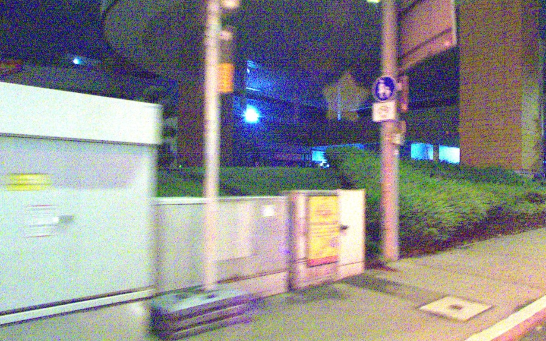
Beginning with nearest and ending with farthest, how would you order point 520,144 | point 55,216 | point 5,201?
1. point 5,201
2. point 55,216
3. point 520,144

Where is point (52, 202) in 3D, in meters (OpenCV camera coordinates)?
(-1.55, 0.22, 2.97)

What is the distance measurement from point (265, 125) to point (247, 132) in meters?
2.90

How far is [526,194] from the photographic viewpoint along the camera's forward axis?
53.5ft

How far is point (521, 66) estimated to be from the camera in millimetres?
22941

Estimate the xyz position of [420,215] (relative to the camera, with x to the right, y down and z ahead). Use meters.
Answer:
(2.69, 0.80, 7.92)

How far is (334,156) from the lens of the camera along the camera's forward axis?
15232 millimetres

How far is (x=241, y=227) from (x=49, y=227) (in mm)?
2093

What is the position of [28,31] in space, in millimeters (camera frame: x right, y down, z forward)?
(-1570, -856, 2719)

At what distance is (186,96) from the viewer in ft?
154

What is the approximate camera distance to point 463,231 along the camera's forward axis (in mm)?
10116

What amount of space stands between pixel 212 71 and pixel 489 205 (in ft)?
30.0

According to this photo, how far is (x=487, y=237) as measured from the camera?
10.1 metres

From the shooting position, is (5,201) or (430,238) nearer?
(5,201)

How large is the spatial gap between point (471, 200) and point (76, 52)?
30.0ft

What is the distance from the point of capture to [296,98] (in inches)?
2111

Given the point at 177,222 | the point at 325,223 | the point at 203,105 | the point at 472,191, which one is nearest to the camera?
the point at 177,222

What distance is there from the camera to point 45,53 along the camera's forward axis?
112 inches

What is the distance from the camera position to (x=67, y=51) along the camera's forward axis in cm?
282

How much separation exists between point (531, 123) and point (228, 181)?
19476mm

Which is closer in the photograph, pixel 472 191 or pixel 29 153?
pixel 29 153

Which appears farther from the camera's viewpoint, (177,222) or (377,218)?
(377,218)

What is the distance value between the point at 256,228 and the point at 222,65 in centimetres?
177
